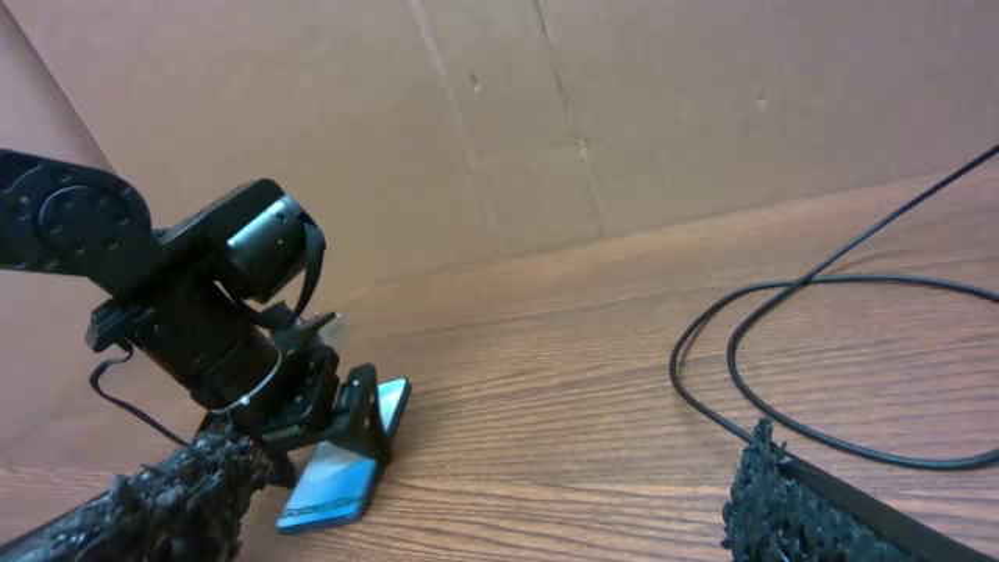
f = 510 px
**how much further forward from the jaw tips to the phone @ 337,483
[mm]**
about 218 millimeters

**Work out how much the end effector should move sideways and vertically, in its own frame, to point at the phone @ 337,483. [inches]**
left by 4.9 inches, down by 9.3 inches

